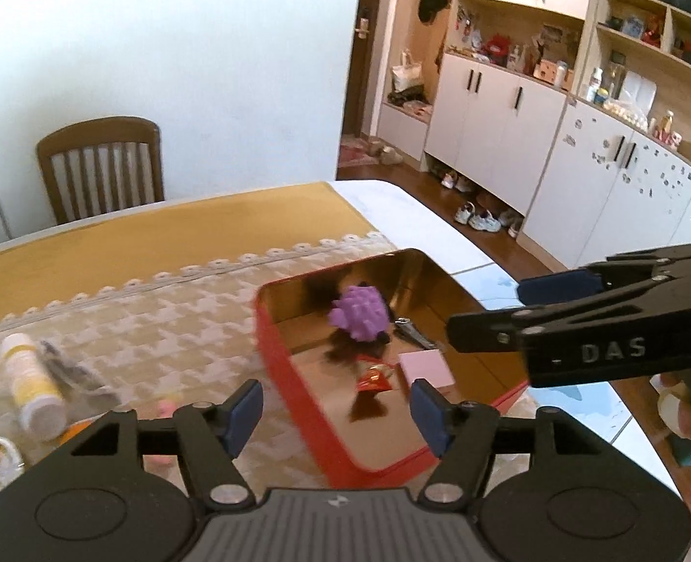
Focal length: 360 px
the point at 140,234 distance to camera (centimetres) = 43
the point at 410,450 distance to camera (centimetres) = 26
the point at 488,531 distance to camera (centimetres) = 5
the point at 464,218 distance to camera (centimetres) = 209
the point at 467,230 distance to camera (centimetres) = 207
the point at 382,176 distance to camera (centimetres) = 254
